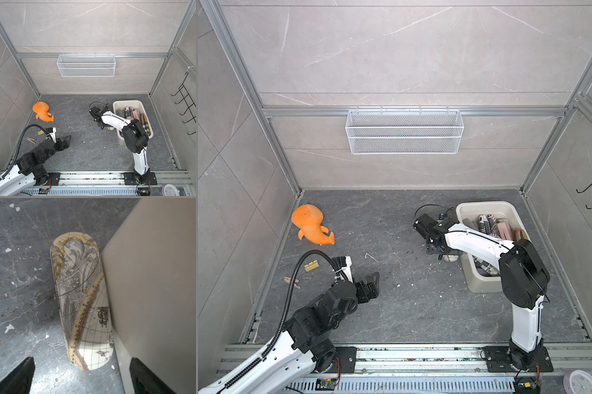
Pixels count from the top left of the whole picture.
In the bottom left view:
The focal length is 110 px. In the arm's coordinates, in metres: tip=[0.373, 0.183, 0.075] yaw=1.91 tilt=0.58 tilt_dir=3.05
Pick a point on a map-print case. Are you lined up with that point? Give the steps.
Map-print case: at (82, 302)
Going straight down, the gripper lands at: (76, 347)
Error right in the picture: about 0.005 m
Error up in the picture: about 0.048 m
Picture right, in the arm's axes = (cos(yaw), sin(yaw)) = (cos(1.91), sin(1.91)) = (-0.333, 0.943)
Picture up, in the arm's axes = (-sin(yaw), cos(yaw)) = (-0.943, -0.333)
Move = error right * picture right + error up * picture up = 0.005 * (-0.333, 0.943) + 0.048 * (-0.943, -0.333) = (-0.047, -0.011) m
New position = tip + move = (0.373, 0.183) + (-0.047, -0.011) = (0.326, 0.172) m
Distance to move = sqrt((-0.047)^2 + (-0.011)^2) = 0.048 m
Lined up (within 0.02 m)? 0.048 >= 0.02, so no
